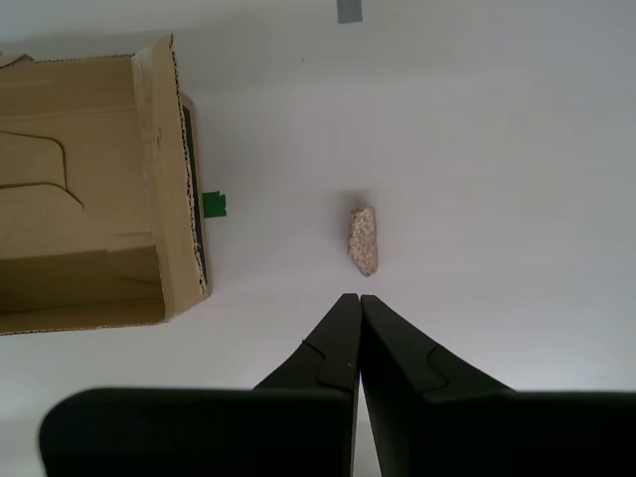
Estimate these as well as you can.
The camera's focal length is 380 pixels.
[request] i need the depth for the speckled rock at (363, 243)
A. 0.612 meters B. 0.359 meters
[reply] B
